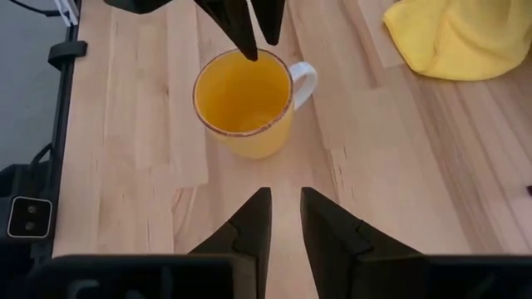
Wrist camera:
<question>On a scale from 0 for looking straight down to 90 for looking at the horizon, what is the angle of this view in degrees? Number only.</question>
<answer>21</answer>
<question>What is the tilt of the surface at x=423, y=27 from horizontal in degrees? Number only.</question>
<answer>3</answer>
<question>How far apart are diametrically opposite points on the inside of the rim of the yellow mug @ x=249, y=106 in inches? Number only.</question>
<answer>3</answer>
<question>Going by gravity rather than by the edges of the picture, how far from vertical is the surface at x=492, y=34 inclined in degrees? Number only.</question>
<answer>62</answer>
